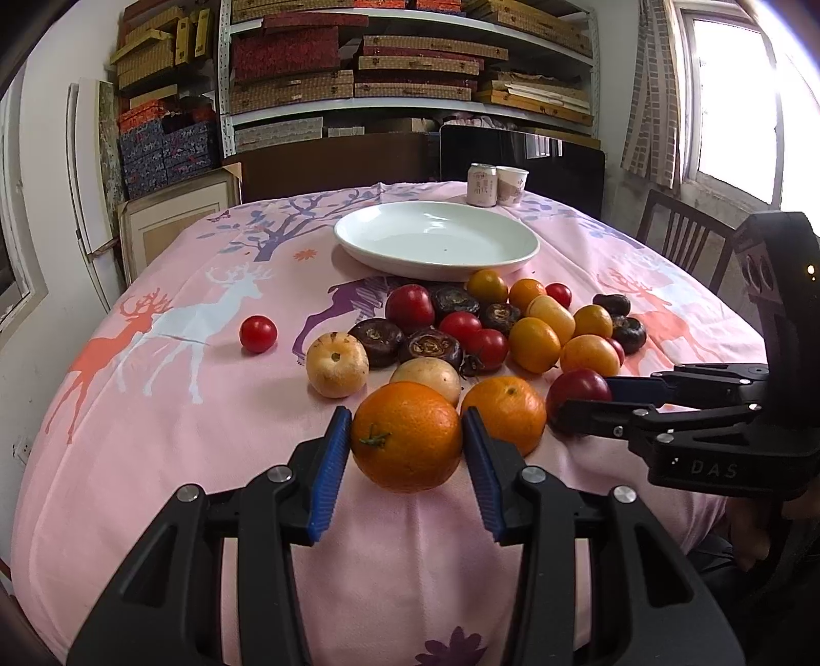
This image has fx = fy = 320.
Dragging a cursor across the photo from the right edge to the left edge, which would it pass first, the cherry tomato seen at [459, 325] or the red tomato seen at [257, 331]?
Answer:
the cherry tomato
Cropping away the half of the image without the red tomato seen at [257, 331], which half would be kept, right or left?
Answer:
left
